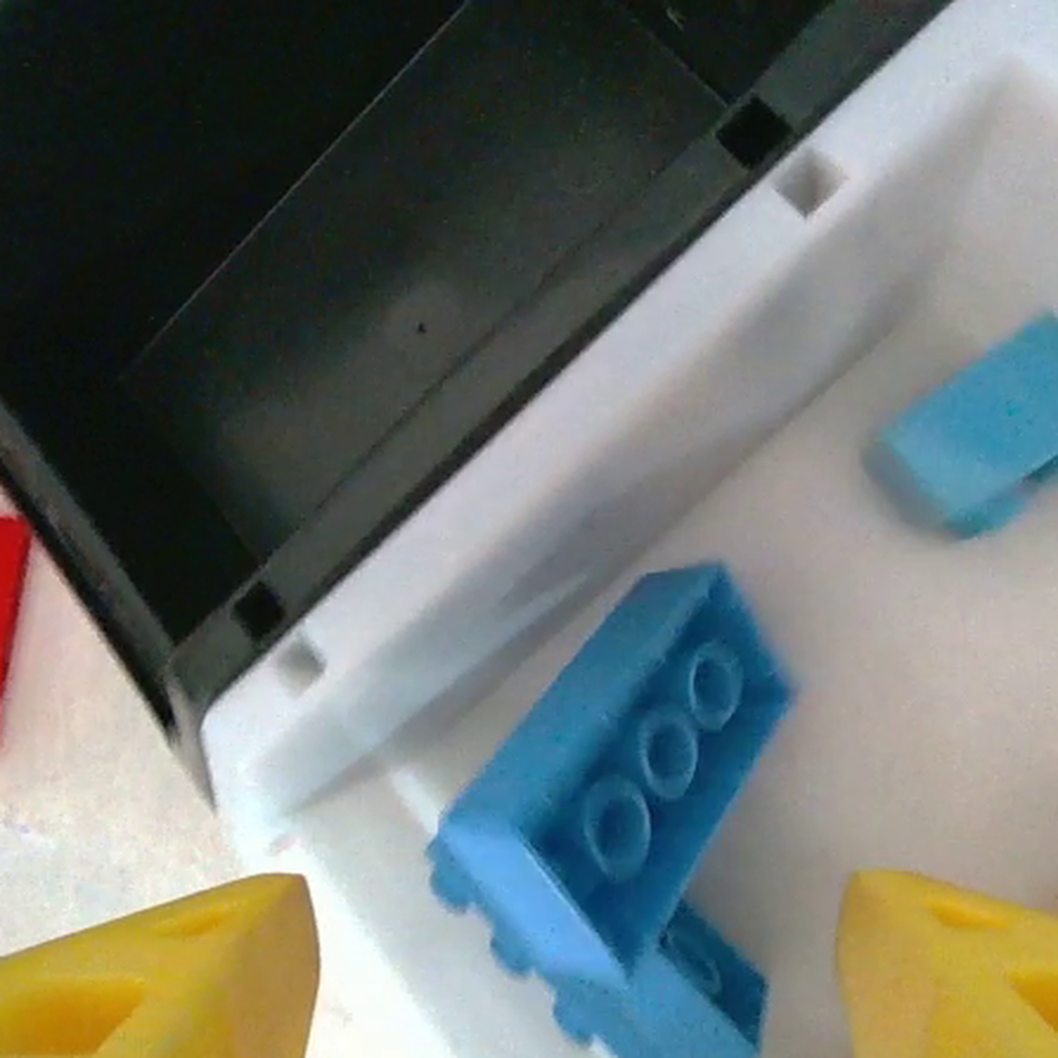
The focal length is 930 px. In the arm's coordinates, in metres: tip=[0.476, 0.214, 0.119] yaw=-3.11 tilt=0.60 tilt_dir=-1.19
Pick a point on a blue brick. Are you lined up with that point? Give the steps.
Blue brick: at (578, 834)
Going straight down, the gripper lands at: (643, 837)
Gap right in the image: about -0.009 m
Gap up in the image: about 0.001 m
Image right, in the arm's axes = (cos(yaw), sin(yaw)) = (cos(-3.11), sin(-3.11)) = (-1.000, -0.032)
Image up, in the arm's axes = (-sin(yaw), cos(yaw)) = (0.032, -1.000)
Move = gap right * image right + gap up * image up = -0.009 * (-1.000, -0.032) + 0.001 * (0.032, -1.000) = (0.009, -0.001) m
New position = tip + move = (0.476, 0.214) + (0.009, -0.001) = (0.485, 0.213) m
Distance to move = sqrt(0.009^2 + (-0.001)^2) = 0.009 m
Lined up (within 0.02 m)? 0.009 < 0.02, so yes
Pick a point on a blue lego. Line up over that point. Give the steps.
Blue lego: at (1014, 424)
Going straight down, the gripper lands at: (643, 837)
Gap right in the image: about 0.057 m
Gap up in the image: about 0.062 m
Image right, in the arm's axes = (cos(yaw), sin(yaw)) = (cos(-3.11), sin(-3.11)) = (-1.000, -0.032)
Image up, in the arm's axes = (-sin(yaw), cos(yaw)) = (0.032, -1.000)
Move = gap right * image right + gap up * image up = 0.057 * (-1.000, -0.032) + 0.062 * (0.032, -1.000) = (-0.055, -0.064) m
New position = tip + move = (0.476, 0.214) + (-0.055, -0.064) = (0.421, 0.150) m
Distance to move = sqrt((-0.055)^2 + (-0.064)^2) = 0.084 m
Already lined up (within 0.02 m)? 0.084 >= 0.02, so no
